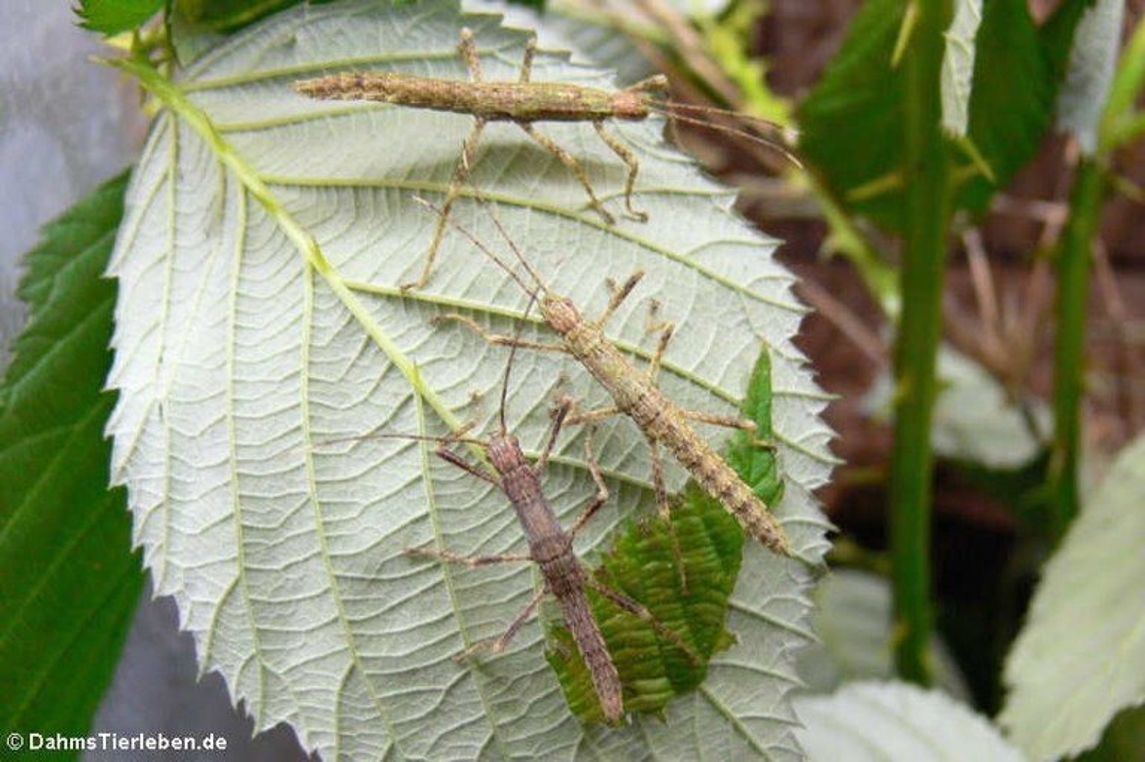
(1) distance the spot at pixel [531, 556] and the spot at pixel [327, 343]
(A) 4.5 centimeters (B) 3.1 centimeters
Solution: (B)
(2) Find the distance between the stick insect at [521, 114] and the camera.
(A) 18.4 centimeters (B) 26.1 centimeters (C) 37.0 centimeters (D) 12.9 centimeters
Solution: (A)
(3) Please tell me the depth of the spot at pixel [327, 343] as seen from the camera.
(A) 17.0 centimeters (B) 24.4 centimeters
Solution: (A)
